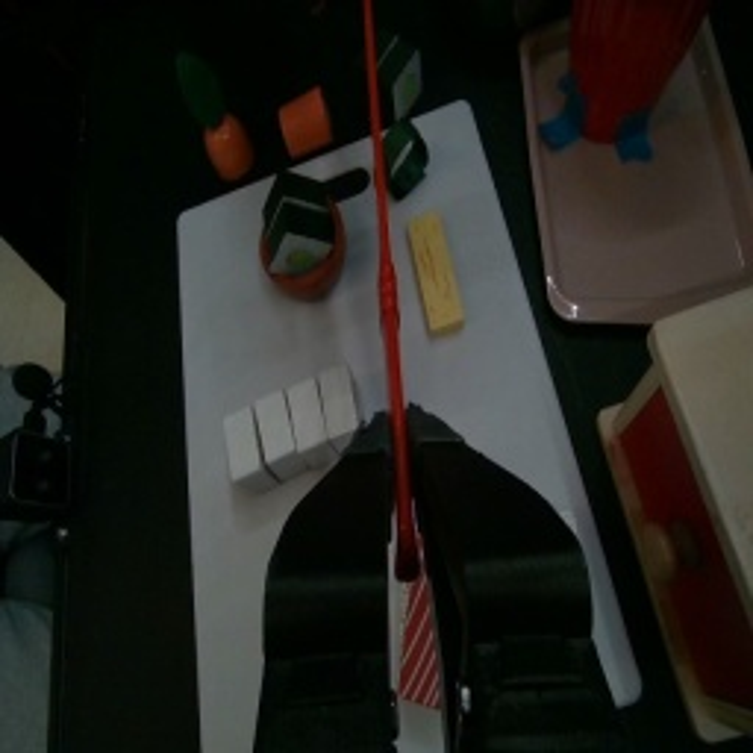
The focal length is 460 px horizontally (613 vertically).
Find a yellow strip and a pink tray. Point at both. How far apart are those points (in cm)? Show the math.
Yellow strip: at (433, 263), depth ≈ 35.3 cm
Pink tray: at (669, 233), depth ≈ 33.5 cm
Gap in the image plane ≈ 17.1 cm
Depth gap = 35.3 - 33.5 = 1.8 cm
Straight-line distance = √(gap in the image plane² + depth gap²) = √(17.1² + 1.8²) = 17.2 cm
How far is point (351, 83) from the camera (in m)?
0.442
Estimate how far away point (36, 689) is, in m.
0.331
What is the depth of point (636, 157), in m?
0.357
